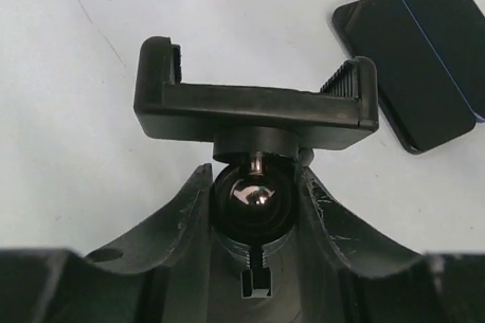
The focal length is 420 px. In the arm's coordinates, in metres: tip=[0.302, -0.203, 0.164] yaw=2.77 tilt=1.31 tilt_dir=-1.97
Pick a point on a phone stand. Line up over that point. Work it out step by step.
Phone stand: at (255, 112)
Spot straight below the gripper: (256, 163)
Gap right in the picture: about -0.004 m
Gap up in the picture: about 0.007 m
Picture right, in the arm's axes = (cos(yaw), sin(yaw)) = (cos(2.77), sin(2.77)) = (-0.932, 0.363)
Picture up, in the arm's axes = (-sin(yaw), cos(yaw)) = (-0.363, -0.932)
Move = gap right * picture right + gap up * picture up = -0.004 * (-0.932, 0.363) + 0.007 * (-0.363, -0.932) = (0.001, -0.008) m
Target = tip + move = (0.302, -0.203) + (0.001, -0.008) = (0.303, -0.211) m
Length of the move = sqrt(0.001^2 + (-0.008)^2) = 0.008 m
Lined up before moving (within 0.02 m)? 0.008 < 0.02, so yes
